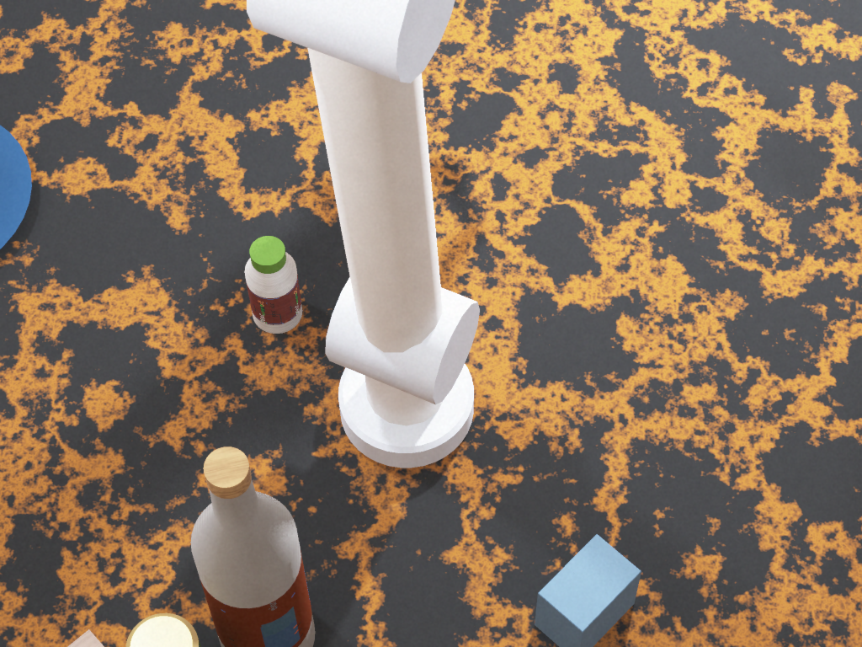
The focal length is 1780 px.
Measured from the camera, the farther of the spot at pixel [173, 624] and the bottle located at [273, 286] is the bottle located at [273, 286].
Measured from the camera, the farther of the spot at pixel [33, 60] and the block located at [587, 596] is the spot at pixel [33, 60].
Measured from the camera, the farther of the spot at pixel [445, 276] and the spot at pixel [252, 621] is the spot at pixel [445, 276].
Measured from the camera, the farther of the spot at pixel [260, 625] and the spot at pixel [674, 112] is the spot at pixel [674, 112].
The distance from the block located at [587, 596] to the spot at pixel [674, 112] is 2 ft.
